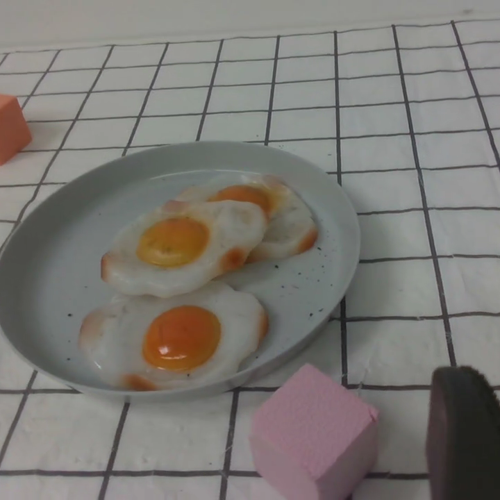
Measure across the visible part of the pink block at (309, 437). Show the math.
Physical size: about 4.6 cm
Endpoints: (265, 402), (361, 478)
Size in the image = sqrt((361 - 265)^2 + (478 - 402)^2) = 122 px
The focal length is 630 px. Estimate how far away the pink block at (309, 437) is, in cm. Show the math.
Distance from the camera = focal length * physical size / size in the image = 630 * 4.6 / 122 = 23.8 cm
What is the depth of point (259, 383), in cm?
28.0
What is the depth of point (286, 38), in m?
0.54
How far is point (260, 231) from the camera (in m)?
0.33
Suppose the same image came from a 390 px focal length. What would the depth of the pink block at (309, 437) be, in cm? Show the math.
Distance from the camera = focal length * physical size / size in the image = 390 * 4.6 / 122 = 14.7 cm
